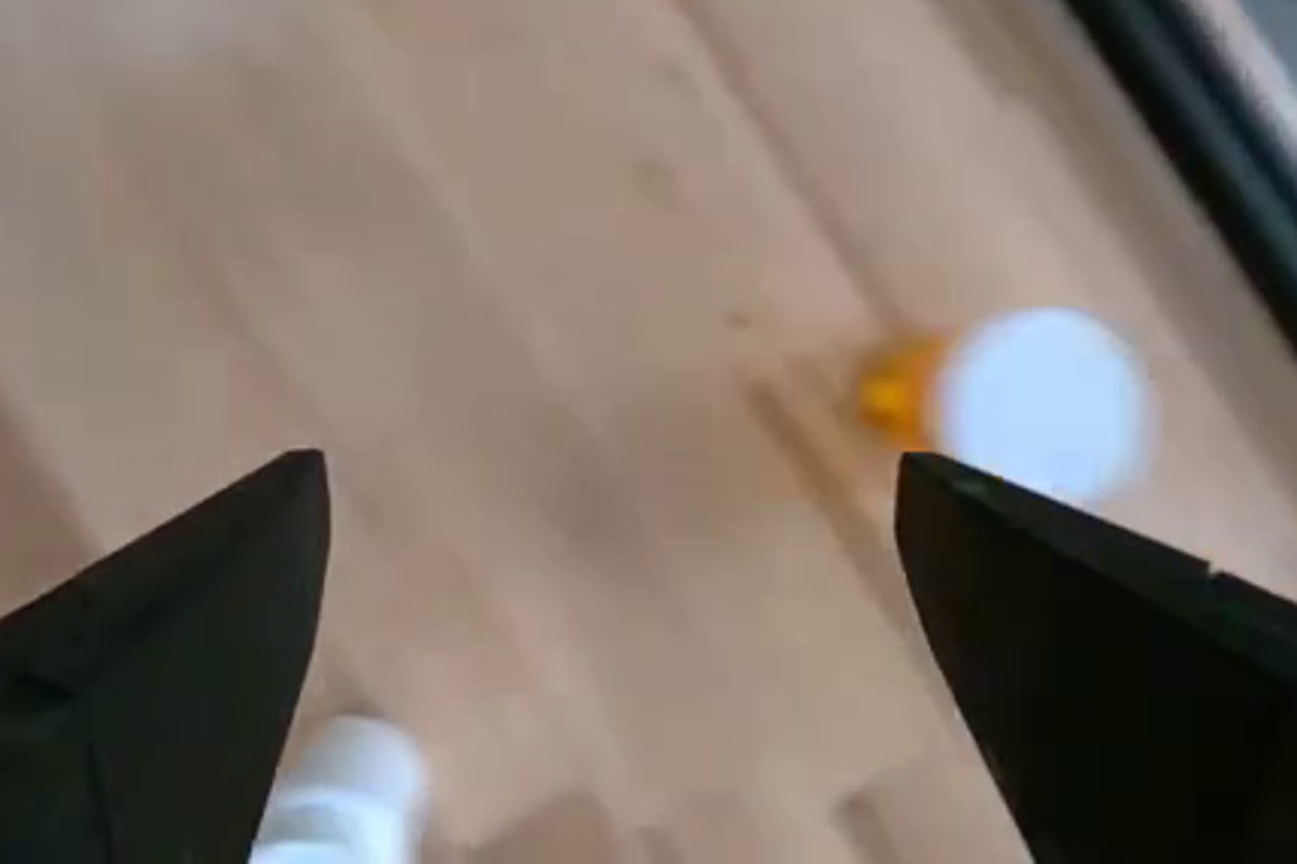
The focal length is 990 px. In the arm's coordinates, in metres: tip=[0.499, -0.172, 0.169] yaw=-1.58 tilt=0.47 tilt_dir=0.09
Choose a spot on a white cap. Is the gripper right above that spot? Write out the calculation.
White cap: at (1040, 404)
Where the gripper would land: (602, 446)
Offset right in the picture ≈ 0.094 m
Offset up in the picture ≈ 0.012 m
Picture right, in the arm's axes = (cos(yaw), sin(yaw)) = (cos(-1.58), sin(-1.58)) = (-0.009, -1.000)
Picture up, in the arm's axes = (-sin(yaw), cos(yaw)) = (1.000, -0.009)
Move = offset right × picture right + offset up × picture up = 0.094 × (-0.009, -1.000) + 0.012 × (1.000, -0.009) = (0.011, -0.094) m
New position = tip + move = (0.499, -0.172) + (0.011, -0.094) = (0.510, -0.266) m
Distance to move = √(0.011² + (-0.094)²) = 0.095 m
Lined up (within 0.02 m)? 0.095 ≥ 0.02, so no
